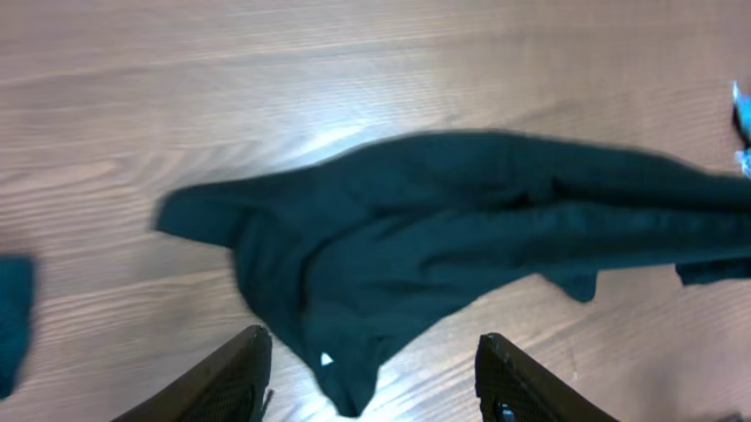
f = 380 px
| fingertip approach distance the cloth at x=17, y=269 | 20.4cm |
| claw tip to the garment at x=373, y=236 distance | 31.8cm |
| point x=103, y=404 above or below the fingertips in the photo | below |
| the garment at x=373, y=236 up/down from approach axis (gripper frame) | down by 13.3cm |
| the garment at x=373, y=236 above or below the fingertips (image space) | above |
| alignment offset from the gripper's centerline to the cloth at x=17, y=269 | left by 31.5cm / down by 11.9cm |
